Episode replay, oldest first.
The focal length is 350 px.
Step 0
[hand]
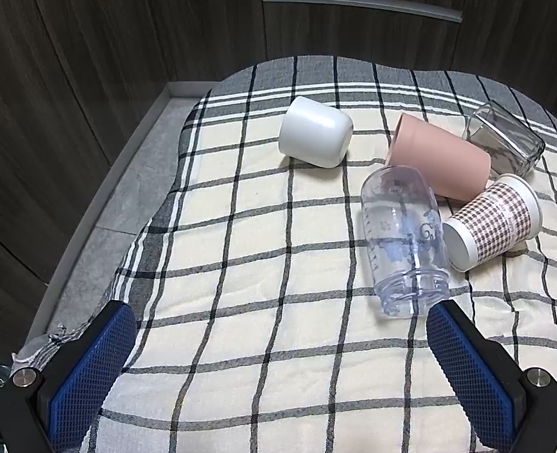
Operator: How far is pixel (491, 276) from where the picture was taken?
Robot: That's 300 millimeters.
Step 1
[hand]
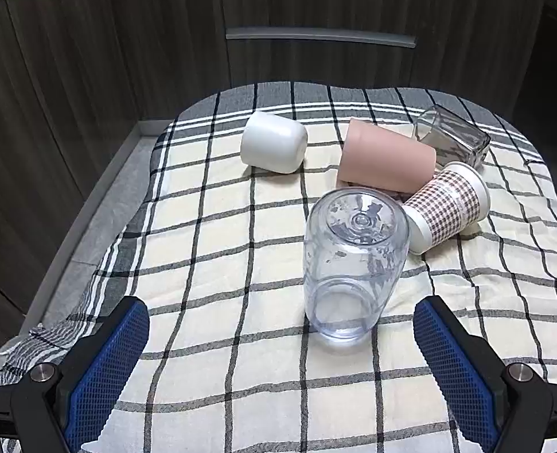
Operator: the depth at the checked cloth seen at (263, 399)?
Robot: Around 253 millimeters.
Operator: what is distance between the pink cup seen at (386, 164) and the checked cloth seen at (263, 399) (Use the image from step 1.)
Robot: The distance is about 263 millimeters.
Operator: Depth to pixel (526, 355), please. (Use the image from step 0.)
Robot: Estimated at 251 millimeters.
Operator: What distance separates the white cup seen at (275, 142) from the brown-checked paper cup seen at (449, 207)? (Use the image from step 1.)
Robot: Around 200 millimeters, point to point.
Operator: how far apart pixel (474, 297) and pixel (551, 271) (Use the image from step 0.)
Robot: Somewhere around 110 millimeters.
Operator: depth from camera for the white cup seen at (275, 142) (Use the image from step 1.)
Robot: Roughly 388 millimeters from the viewpoint.
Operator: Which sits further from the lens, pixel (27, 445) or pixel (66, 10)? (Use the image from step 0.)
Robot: Probably pixel (66, 10).
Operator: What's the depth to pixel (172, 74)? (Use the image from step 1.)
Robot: Around 1088 millimeters.
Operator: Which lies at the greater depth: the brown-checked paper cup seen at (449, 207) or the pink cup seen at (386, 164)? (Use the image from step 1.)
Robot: That's the pink cup.
